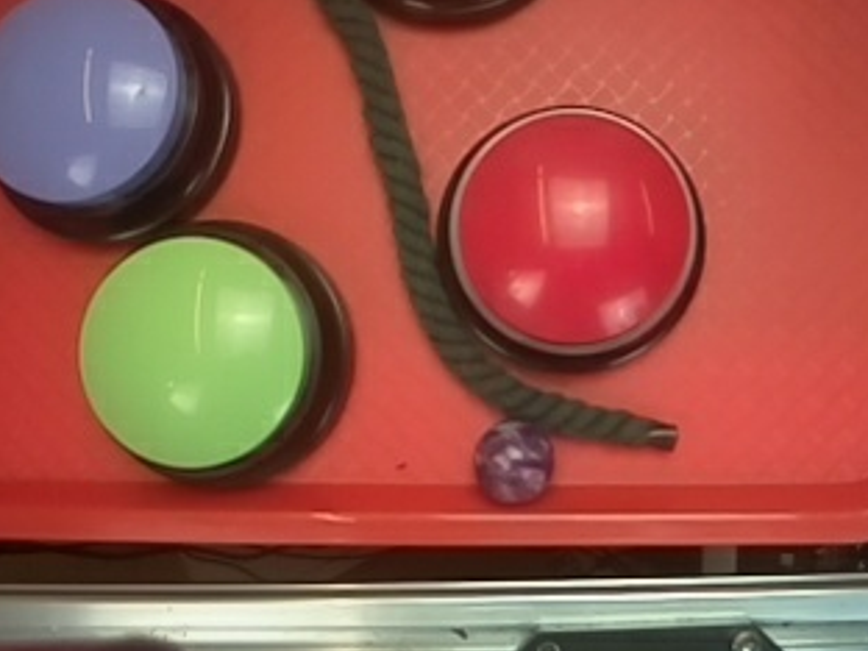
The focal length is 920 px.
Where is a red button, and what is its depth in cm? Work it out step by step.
Pixel: (571, 229)
Edges: (443, 237), (702, 237)
Size in pixels = 702 − 443 = 259 px
Real size ≈ 8.0 cm
Distance = focal length × real size / size in pixels = 920 × 8.0 / 259 = 28.4 cm
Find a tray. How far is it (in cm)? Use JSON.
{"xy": [841, 190], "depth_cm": 31.0}
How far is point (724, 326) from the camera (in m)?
0.30
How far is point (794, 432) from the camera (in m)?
0.30
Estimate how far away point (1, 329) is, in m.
0.30
